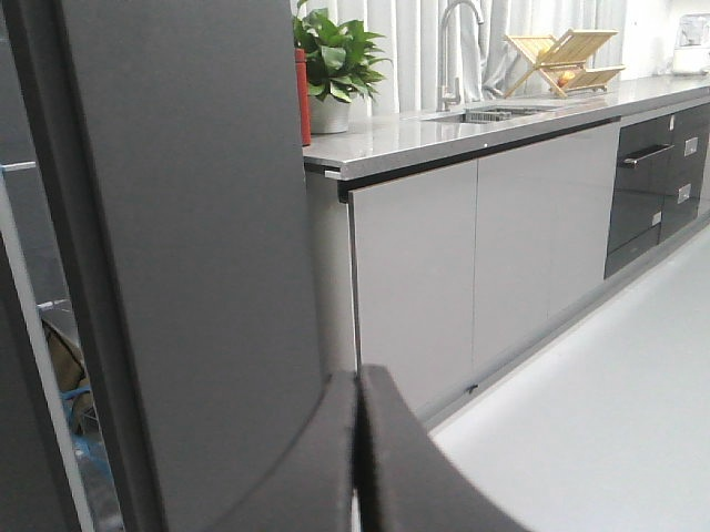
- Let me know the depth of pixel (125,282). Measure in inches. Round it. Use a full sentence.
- The estimated depth of pixel (125,282) from the camera is 27 in.
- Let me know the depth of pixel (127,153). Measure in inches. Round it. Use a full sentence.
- The estimated depth of pixel (127,153) from the camera is 26 in.
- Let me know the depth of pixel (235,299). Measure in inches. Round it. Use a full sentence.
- The estimated depth of pixel (235,299) from the camera is 32 in.
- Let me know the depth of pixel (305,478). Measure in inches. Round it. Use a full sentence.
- The estimated depth of pixel (305,478) from the camera is 3 in.
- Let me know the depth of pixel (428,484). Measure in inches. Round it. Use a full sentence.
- The estimated depth of pixel (428,484) from the camera is 3 in.
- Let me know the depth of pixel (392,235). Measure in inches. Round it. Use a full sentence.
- The estimated depth of pixel (392,235) from the camera is 46 in.
